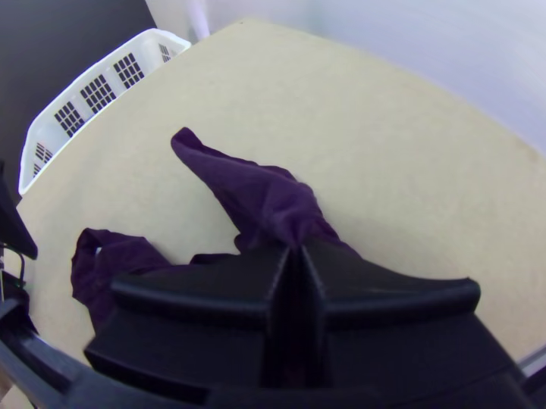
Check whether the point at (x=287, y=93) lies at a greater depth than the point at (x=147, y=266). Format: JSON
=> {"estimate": true}
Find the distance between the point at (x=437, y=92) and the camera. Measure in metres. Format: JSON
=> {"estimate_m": 0.261}
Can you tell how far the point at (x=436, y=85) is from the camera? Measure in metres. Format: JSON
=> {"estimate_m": 0.267}
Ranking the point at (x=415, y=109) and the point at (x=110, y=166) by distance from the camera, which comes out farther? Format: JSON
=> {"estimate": "point at (x=110, y=166)"}
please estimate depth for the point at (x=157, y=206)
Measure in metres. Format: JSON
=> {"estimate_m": 0.270}
